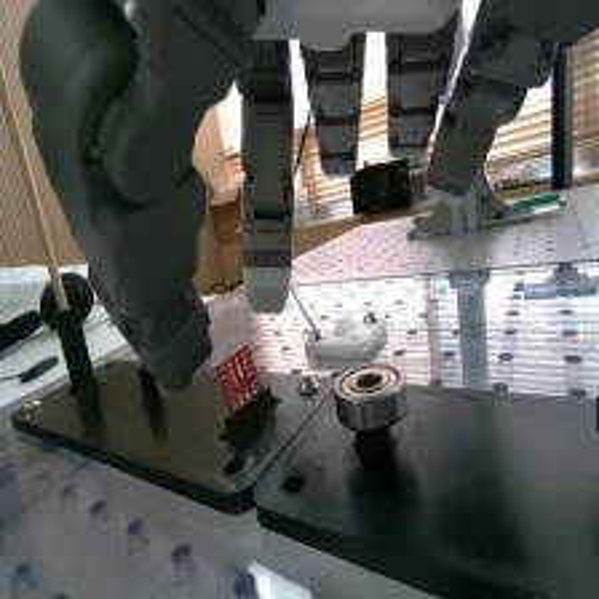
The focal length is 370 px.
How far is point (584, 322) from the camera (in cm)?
17.7
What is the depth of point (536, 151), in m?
2.08
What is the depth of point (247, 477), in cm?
12.0
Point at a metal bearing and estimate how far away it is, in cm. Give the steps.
Position in the image: (367, 397)
Edges: (335, 403), (404, 393)
Span in pixels = sqrt((404 - 335)^2 + (403 - 393)^2) = 70 px
Real span: about 2.1 cm
Distance from the camera = focal length * real span / span in pixels = 370 * 2.1 / 70 = 11.1 cm
